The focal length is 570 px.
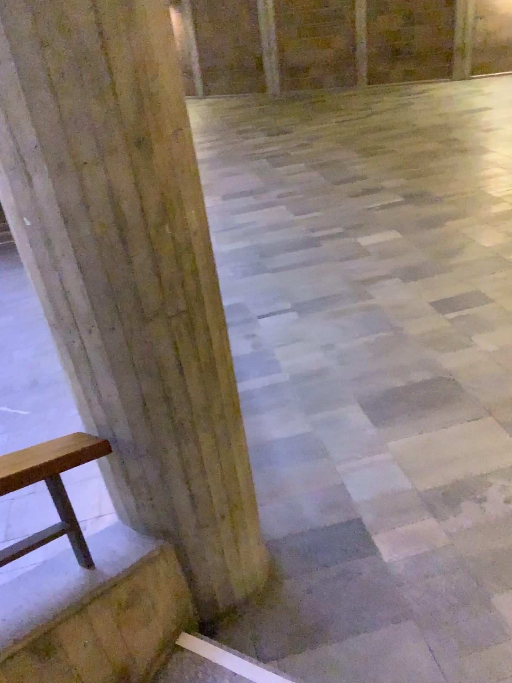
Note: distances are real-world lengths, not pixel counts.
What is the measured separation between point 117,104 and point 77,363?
72 cm

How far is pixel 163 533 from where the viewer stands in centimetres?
193

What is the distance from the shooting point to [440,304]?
407cm

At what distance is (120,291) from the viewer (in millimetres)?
1439

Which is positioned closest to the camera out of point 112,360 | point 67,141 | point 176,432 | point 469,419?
point 67,141

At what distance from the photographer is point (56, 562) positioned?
171 cm

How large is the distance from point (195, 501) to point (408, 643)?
3.15 feet

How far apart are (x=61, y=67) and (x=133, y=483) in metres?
1.21

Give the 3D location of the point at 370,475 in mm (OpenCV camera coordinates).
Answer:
(566, 687, 2764)

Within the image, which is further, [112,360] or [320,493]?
[320,493]

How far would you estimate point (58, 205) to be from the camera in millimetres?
1317

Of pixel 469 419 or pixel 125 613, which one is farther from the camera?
pixel 469 419

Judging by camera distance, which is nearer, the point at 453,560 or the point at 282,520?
the point at 453,560

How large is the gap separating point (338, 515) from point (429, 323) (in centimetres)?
178

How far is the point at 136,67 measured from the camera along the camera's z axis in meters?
1.24

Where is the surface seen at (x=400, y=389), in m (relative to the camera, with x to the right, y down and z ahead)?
(0.85, 0.32, 3.30)

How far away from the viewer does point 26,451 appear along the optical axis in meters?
1.48

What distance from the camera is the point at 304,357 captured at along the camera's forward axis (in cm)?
371

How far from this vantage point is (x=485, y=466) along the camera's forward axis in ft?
8.87

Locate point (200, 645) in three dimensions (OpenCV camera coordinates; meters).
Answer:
(-0.19, 1.08, 1.96)

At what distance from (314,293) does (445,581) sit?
2.58 metres

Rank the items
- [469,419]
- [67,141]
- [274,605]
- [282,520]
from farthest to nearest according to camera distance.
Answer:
[469,419] → [282,520] → [274,605] → [67,141]

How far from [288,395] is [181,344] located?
1.90 meters
